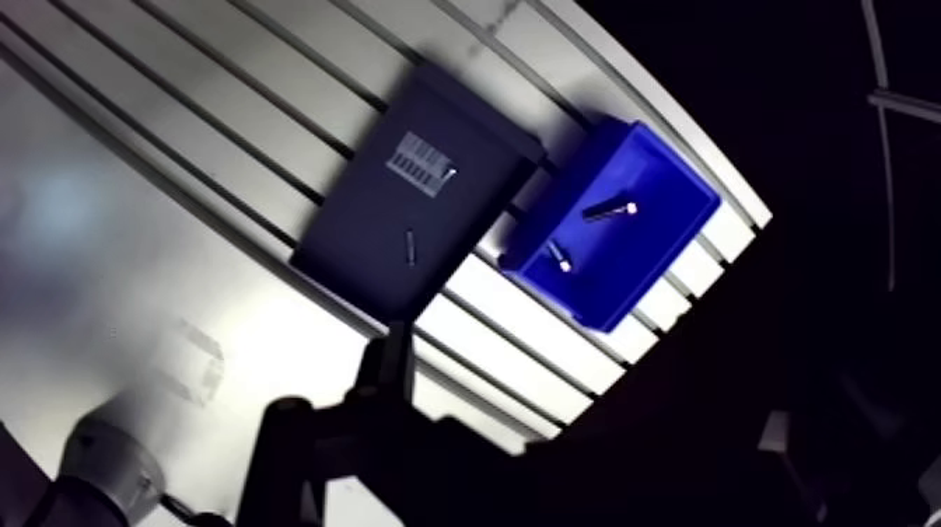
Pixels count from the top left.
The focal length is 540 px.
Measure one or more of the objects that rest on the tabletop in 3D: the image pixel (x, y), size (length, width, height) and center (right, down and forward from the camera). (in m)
blue plastic bin: [598, 271], [0.166, 0.113, 0.082], [0.115, -0.035, 0.447] m

